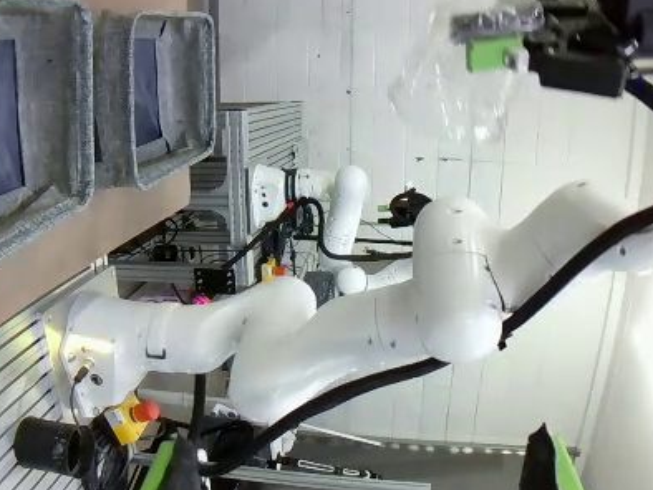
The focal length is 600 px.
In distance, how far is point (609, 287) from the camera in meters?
3.519

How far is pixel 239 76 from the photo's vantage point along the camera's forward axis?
3.630 metres

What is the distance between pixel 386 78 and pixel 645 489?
2.783 meters

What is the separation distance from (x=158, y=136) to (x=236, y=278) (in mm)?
1170

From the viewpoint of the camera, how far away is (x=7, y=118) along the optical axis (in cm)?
54.4

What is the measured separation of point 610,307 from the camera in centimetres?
355.2

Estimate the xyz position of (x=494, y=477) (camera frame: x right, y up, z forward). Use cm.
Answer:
(116.9, -159.2, 383.4)

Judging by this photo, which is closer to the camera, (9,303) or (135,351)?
(9,303)

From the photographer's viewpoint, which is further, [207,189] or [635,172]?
[635,172]

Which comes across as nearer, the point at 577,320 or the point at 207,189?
the point at 207,189

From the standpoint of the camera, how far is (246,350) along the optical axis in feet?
2.860

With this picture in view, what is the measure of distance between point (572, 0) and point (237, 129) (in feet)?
5.626

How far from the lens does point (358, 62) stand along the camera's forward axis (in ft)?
11.447

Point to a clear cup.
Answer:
(445,93)

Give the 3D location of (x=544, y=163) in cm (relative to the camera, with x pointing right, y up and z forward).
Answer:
(129.7, 50.4, 342.7)

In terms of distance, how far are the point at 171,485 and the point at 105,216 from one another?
2.344 ft

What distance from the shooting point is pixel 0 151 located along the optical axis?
1.771 ft

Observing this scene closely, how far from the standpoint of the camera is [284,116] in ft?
8.565
